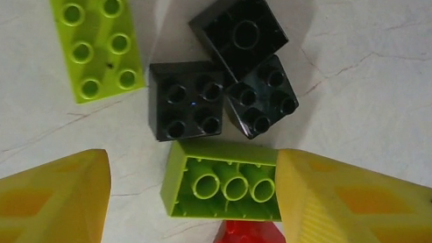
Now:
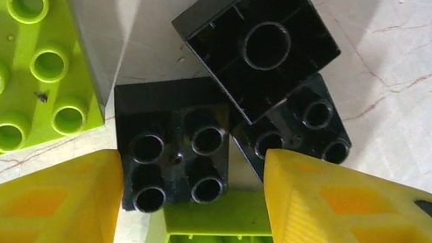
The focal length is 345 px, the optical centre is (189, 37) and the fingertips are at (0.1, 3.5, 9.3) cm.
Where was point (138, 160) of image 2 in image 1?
[171, 102]
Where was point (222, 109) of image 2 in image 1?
[219, 75]
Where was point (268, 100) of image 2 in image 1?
[247, 68]
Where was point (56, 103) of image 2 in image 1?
[119, 69]
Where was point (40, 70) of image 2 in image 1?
[113, 46]
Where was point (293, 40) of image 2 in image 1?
[260, 32]
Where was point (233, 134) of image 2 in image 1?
[225, 92]
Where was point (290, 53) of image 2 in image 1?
[259, 40]
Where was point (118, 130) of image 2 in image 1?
[159, 83]
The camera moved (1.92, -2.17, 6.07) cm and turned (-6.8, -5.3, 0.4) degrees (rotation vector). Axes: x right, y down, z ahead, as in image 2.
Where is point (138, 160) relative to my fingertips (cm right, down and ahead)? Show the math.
In image 1: (171, 102)
Lens distortion: small
Corrected for the turn = (171, 102) rotated by (6.8, 5.3, -0.4) degrees = (203, 60)
Shift in y = 60 - 160 = -100 px
Pixels from centre = 60 - 37 = 23 px
Depth = (focal length * move down - pixels from centre * move ahead) / shift = (345 * (-2.17) - 23 * 6.07) / (-100) = (-748.65 - 139.61) / (-100) = -888.26 / (-100) = 8.9 cm
Right of the camera = (x - centre x) * depth / focal length = (138 - 189) * 8.9 / 345 = -1.3 cm
Down from the camera = (y - centre y) * depth / focal length = (160 - 37) * 8.9 / 345 = 3.2 cm
From the fingertips = (right, down, depth) - fingertips = (-1.3, 3.2, 8.9) - (0.1, 3.5, 9.3) = (-1.4, -0.3, -0.4) cm
If I closed now, would that point be between the fingertips? yes
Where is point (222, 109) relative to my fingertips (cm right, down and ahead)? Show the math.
In image 1: (219, 75)
Lens distortion: small
Corrected for the turn = (219, 75) rotated by (6.8, 5.3, -0.4) degrees = (251, 34)
Shift in y = 34 - 109 = -75 px
Pixels from centre = 34 - 37 = -3 px
Depth = (focal length * move down - pixels from centre * move ahead) / shift = (345 * (-2.17) - (-3) * 6.07) / (-75) = (-748.65 - (-18.21)) / (-75) = -730.44 / (-75) = 9.7 cm
Right of the camera = (x - centre x) * depth / focal length = (222 - 189) * 9.7 / 345 = 0.9 cm
Down from the camera = (y - centre y) * depth / focal length = (109 - 37) * 9.7 / 345 = 2.0 cm
From the fingertips = (right, down, depth) - fingertips = (0.9, 2.0, 9.7) - (0.1, 3.5, 9.3) = (0.8, -1.5, 0.4) cm
If I closed now, would that point be between the fingertips? maybe
